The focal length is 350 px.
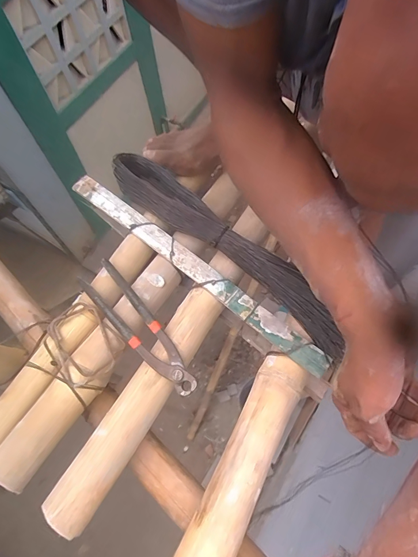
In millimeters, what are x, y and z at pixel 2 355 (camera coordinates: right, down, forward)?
(-272, 101, 461)

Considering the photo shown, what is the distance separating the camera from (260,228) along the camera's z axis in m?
0.54

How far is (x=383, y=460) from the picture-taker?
42.59 inches

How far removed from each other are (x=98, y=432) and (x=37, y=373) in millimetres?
109

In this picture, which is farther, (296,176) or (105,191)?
(105,191)

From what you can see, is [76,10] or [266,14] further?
[76,10]

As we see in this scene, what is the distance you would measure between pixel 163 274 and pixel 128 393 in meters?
0.17

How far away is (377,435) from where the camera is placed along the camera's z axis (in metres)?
0.32

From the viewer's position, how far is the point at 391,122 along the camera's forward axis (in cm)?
15.6

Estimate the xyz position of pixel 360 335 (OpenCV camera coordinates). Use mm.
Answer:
(132, 50, 306)

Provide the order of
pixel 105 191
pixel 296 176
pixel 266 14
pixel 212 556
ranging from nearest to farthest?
pixel 266 14, pixel 296 176, pixel 212 556, pixel 105 191

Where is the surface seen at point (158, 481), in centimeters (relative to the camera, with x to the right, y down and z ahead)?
(-6.3, 25.1, 43.3)

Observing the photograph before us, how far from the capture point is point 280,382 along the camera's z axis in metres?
0.45

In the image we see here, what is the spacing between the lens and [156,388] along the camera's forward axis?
43.6 cm

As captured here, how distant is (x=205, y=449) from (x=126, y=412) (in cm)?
222.2

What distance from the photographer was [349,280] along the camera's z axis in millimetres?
316

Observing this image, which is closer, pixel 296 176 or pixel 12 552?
pixel 296 176

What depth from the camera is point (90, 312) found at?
0.48m

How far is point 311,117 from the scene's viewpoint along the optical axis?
0.47 meters

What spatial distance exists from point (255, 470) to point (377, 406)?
0.18m

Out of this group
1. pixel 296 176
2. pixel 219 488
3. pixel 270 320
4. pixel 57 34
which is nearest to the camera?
pixel 296 176

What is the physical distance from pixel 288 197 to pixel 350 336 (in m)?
0.14

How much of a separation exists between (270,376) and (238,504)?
0.485 ft
